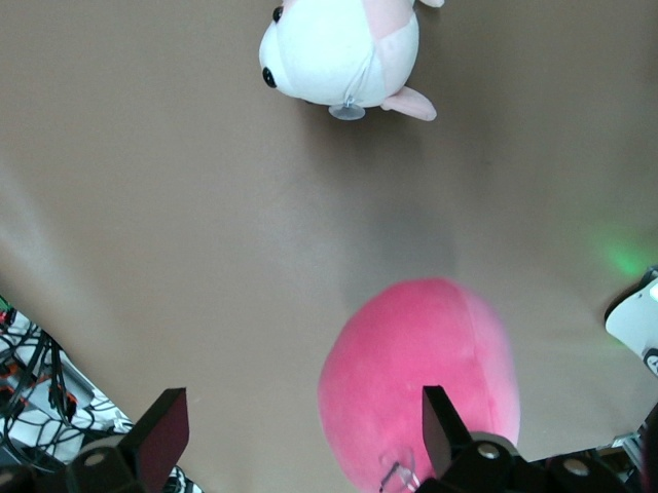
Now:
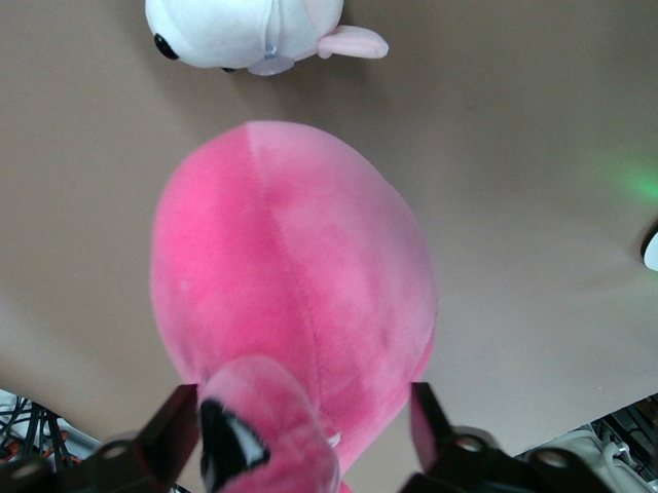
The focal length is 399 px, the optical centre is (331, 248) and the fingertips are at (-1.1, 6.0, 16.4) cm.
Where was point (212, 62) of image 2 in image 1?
[301, 96]
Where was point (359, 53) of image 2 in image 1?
[412, 114]
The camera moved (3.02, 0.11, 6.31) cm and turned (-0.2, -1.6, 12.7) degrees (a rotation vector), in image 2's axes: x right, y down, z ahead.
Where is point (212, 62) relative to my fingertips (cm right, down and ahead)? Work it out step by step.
Match in image 1: (301, 96)
Lens distortion: small
Corrected for the turn = (301, 96) rotated by (0.2, 1.6, -12.7) degrees = (279, 104)
Disparity in x = 279 - 212 = 67 px
Pixels from centre = 279 - 331 = -52 px
Depth = (focal length * move right - pixels from centre * move ahead) / disparity = (399 * 3.02 - (-52) * 6.31) / 67 = (1204.98 - (-328.12)) / 67 = 1533.1 / 67 = 22.9 cm
Right of the camera = (x - centre x) * depth / focal length = (212 - 331) * 22.9 / 399 = -6.8 cm
Down from the camera = (y - centre y) * depth / focal length = (62 - 248) * 22.9 / 399 = -10.7 cm
From the fingertips = (right, down, depth) - fingertips = (-6.8, -10.7, 22.9) - (-1.1, 6.0, 16.4) = (-5.7, -16.7, 6.5) cm
Would the fingertips close on that exact spot? no
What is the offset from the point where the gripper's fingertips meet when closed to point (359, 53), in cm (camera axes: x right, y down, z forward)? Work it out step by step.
Match in image 1: (412, 114)
Lens distortion: small
Corrected for the turn = (412, 114) rotated by (0.2, 1.6, -12.7) degrees = (392, 96)
Disparity in y = 96 - 53 = 43 px
Pixels from centre = 96 - 248 = -152 px
Depth = (focal length * move down - pixels from centre * move ahead) / disparity = (399 * 0.11 - (-152) * 6.31) / 43 = (43.89 - (-959.12)) / 43 = 1003.01 / 43 = 23.3 cm
Right of the camera = (x - centre x) * depth / focal length = (359 - 331) * 23.3 / 399 = 1.6 cm
Down from the camera = (y - centre y) * depth / focal length = (53 - 248) * 23.3 / 399 = -11.4 cm
From the fingertips = (right, down, depth) - fingertips = (1.6, -11.4, 23.3) - (-1.1, 6.0, 16.4) = (2.7, -17.4, 6.9) cm
Would the fingertips close on that exact spot? no
